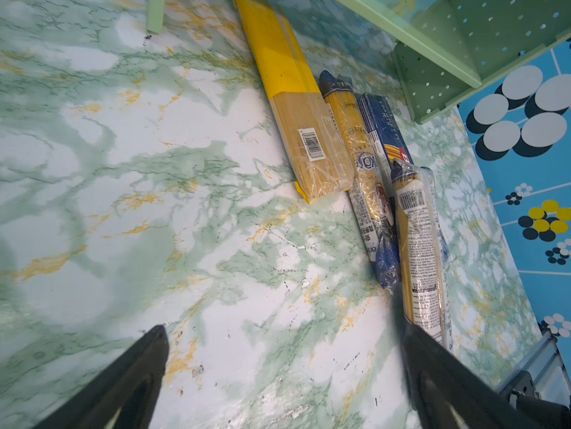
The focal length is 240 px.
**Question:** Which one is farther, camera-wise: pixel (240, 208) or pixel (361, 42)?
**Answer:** Pixel (361, 42)

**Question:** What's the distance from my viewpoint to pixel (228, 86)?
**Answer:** 27.5 centimeters

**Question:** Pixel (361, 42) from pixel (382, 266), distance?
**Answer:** 42.4 centimeters

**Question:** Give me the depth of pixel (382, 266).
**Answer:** 30.2 centimeters

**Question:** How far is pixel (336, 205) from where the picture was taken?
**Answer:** 32.1 centimeters

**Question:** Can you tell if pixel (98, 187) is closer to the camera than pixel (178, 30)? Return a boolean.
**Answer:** True

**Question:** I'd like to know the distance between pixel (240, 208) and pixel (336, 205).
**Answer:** 13.5 centimeters

